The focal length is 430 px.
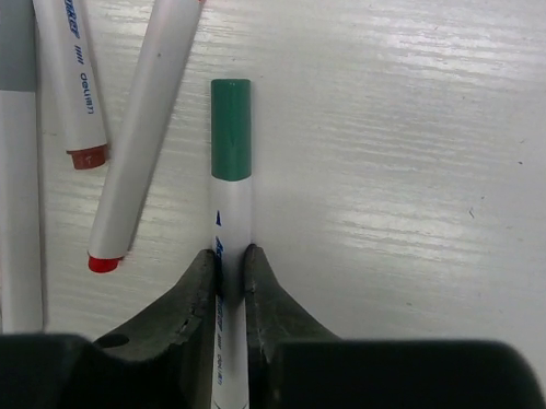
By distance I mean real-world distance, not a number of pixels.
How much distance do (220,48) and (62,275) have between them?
0.095m

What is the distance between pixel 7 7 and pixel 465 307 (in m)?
0.177

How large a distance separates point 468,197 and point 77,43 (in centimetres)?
13.2

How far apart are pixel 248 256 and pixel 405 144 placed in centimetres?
6.1

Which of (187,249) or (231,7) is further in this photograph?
(187,249)

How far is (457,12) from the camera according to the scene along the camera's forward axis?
129 millimetres

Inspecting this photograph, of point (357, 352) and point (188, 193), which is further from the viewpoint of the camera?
point (188, 193)

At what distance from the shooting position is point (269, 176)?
0.141 m

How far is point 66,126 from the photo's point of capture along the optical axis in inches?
5.05

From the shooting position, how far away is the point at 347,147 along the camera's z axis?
13.9 cm

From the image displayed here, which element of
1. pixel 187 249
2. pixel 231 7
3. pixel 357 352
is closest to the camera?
pixel 357 352

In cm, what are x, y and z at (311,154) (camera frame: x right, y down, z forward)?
(1.2, -1.6, 13.9)

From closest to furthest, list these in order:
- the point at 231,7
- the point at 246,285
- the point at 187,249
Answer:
the point at 246,285 < the point at 231,7 < the point at 187,249

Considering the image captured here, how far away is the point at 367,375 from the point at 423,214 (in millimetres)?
121

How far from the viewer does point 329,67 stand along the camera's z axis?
132mm

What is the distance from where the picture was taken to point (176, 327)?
0.082 m

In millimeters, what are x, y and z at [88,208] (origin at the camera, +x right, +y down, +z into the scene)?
(-62, 1, 142)

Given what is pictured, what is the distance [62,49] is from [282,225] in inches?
3.42

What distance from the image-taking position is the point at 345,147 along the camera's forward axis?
13.9cm

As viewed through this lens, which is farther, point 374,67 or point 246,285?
point 374,67

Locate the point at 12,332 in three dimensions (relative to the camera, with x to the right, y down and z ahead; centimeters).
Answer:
(-9.6, 4.7, 15.2)

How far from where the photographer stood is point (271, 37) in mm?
130

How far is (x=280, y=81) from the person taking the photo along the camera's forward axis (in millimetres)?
133
